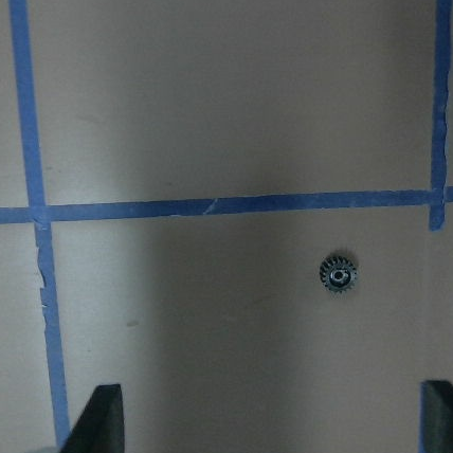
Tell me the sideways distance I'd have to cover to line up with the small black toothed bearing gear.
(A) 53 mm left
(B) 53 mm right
B
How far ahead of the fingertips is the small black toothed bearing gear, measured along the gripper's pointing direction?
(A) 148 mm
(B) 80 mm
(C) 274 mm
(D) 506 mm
A
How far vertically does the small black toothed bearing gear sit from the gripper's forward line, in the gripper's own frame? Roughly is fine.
7 mm up
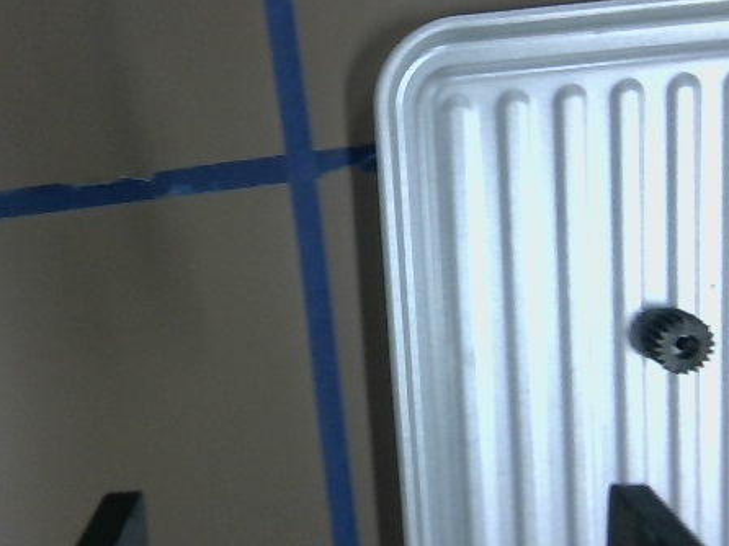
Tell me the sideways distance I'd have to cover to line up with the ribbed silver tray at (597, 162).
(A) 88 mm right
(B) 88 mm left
A
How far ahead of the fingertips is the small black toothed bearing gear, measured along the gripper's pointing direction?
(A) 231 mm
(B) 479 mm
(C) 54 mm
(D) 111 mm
D
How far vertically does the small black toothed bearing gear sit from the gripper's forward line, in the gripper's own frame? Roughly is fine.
8 mm up
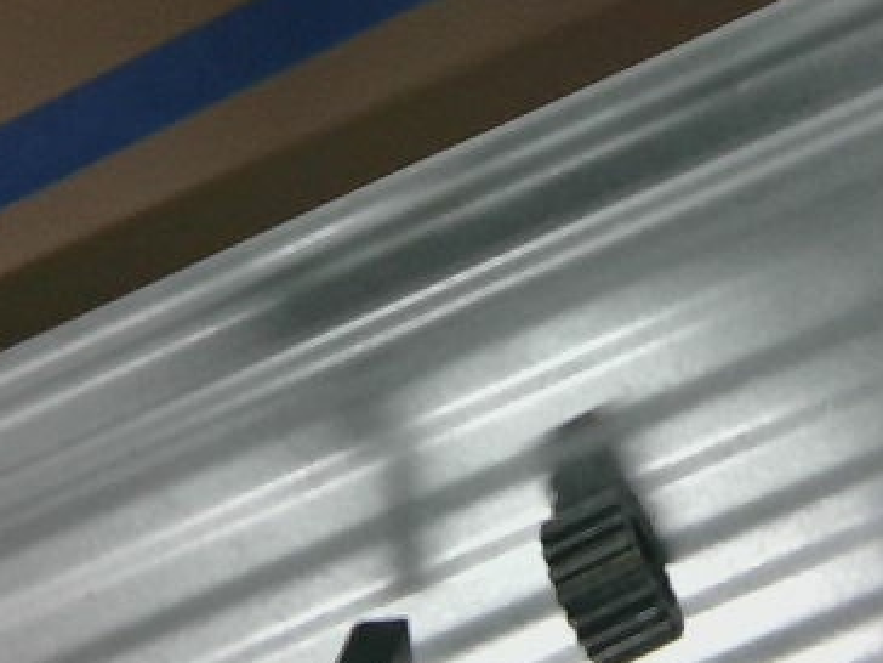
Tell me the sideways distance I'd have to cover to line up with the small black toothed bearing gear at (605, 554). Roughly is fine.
12 mm left
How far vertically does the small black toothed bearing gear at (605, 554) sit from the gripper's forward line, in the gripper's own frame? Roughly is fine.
20 mm up
